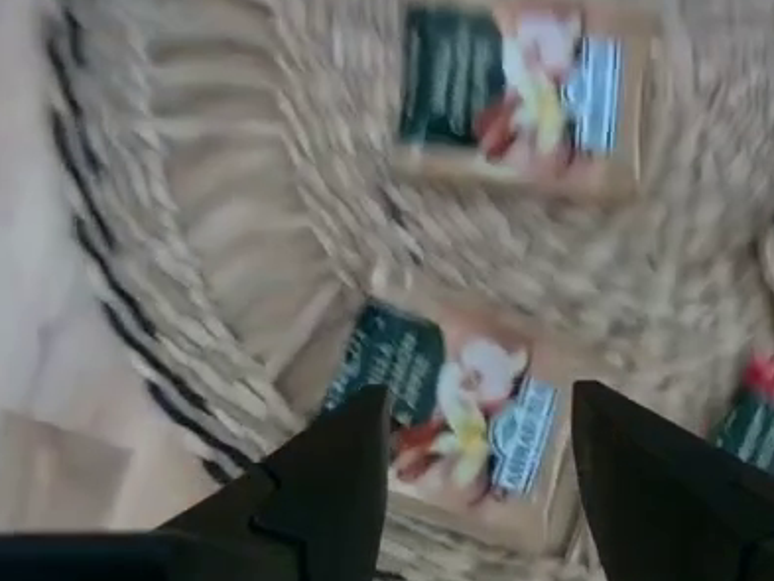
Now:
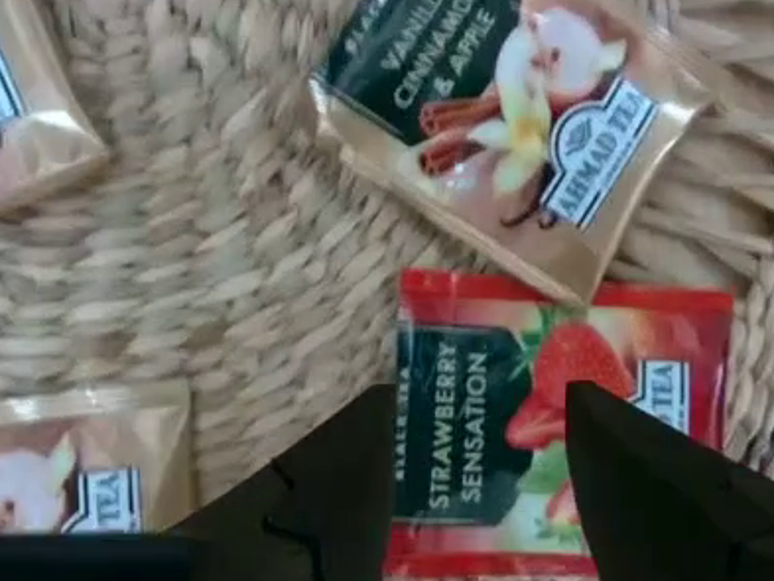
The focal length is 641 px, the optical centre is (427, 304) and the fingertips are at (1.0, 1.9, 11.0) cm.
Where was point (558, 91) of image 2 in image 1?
out of view
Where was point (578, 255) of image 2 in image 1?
out of view
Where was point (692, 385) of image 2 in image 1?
out of view
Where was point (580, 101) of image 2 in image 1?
out of view
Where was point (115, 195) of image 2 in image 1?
[620, 219]
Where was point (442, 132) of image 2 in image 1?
out of view
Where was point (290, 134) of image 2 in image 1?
[729, 234]
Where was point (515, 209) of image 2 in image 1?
out of view
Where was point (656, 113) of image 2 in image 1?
out of view
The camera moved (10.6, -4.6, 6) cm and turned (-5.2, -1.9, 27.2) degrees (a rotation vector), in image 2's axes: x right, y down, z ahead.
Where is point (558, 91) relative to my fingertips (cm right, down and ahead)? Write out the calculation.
Match in image 1: out of view, so can't triangulate
Estimated depth ≈ 13.2 cm
Right of the camera = (x − centre x) × depth / focal length = (558 − 427) × 13.2 / 641 = 2.7 cm
Down from the camera = (y − centre y) × depth / focal length = (91 − 304) × 13.2 / 641 = -4.4 cm
From the fingertips = (right, down, depth) − fingertips = (2.7, -4.4, 13.2) − (1.0, 1.9, 11.0) = (1.7, -6.3, 2.2) cm
Would the fingertips close on that exact spot? no
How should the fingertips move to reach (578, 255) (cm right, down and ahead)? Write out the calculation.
Match in image 1: out of view, so can't triangulate
Estimated depth ≈ 13.7 cm
Right of the camera = (x − centre x) × depth / focal length = (578 − 427) × 13.7 / 641 = 3.2 cm
Down from the camera = (y − centre y) × depth / focal length = (255 − 304) × 13.7 / 641 = -1.0 cm
From the fingertips = (right, down, depth) − fingertips = (3.2, -1.0, 13.7) − (1.0, 1.9, 11.0) = (2.2, -2.9, 2.7) cm
Would the fingertips close on that exact spot? no
